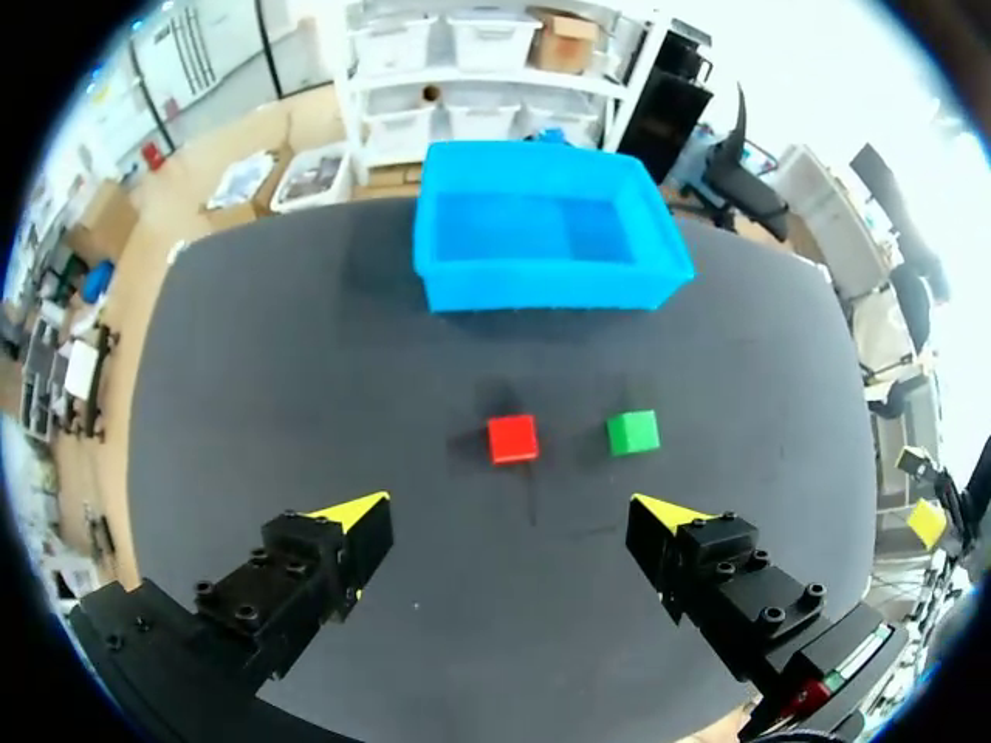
Vertical direction in the photo, the red cube at pixel (514, 432) to the blue plastic box at pixel (524, 223): up.
Looking at the image, the green cube at pixel (635, 434) is positioned relative to the blue plastic box at pixel (524, 223) in this vertical direction: down.
